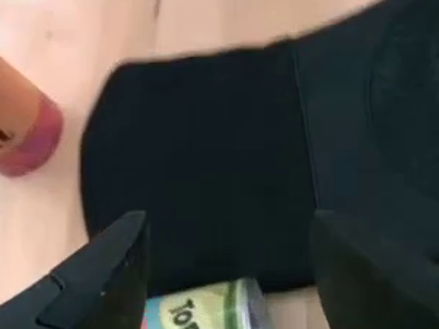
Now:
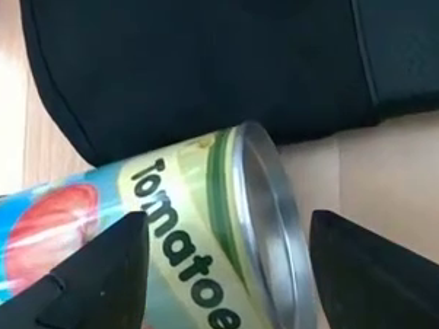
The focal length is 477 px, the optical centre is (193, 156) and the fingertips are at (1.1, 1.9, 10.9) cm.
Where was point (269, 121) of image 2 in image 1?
[259, 277]
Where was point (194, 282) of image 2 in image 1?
out of view
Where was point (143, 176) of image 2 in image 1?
[179, 311]
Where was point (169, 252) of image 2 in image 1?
out of view
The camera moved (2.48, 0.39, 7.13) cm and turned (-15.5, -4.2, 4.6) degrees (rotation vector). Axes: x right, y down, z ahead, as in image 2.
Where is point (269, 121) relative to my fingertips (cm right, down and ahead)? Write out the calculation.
Same point in image 1: (259, 277)
Lens distortion: small
With the camera's turn undone = (259, 277) rotated by (15.5, 4.2, -4.6) degrees = (297, 139)
Disparity in x = 297 − 269 = 28 px
Pixels from centre = 297 − 193 = 104 px
Depth = (focal length × move right − pixels from centre × move ahead) / disparity = (477 × 2.48 − 104 × 7.13) / 28 = (1182.96 − 741.52) / 28 = 441.44 / 28 = 15.8 cm
Right of the camera = (x − centre x) × depth / focal length = (269 − 193) × 15.8 / 477 = 2.5 cm
Down from the camera = (y − centre y) × depth / focal length = (121 − 156) × 15.8 / 477 = -1.2 cm
From the fingertips = (right, down, depth) − fingertips = (2.5, -1.2, 15.8) − (1.1, 1.9, 10.9) = (1.4, -3.1, 4.9) cm
Between the fingers? no
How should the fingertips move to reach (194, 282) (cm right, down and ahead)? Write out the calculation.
Same point in image 1: out of view, so can't triangulate
Depth by eye ≈ 11.1 cm
Right of the camera = (x − centre x) × depth / focal length = (194 − 193) × 11.1 / 477 = 0.0 cm
Down from the camera = (y − centre y) × depth / focal length = (282 − 156) × 11.1 / 477 = 2.9 cm
From the fingertips = (right, down, depth) − fingertips = (0.0, 2.9, 11.1) − (1.1, 1.9, 10.9) = (-1.1, 1.0, 0.2) cm
Between the fingers? maybe
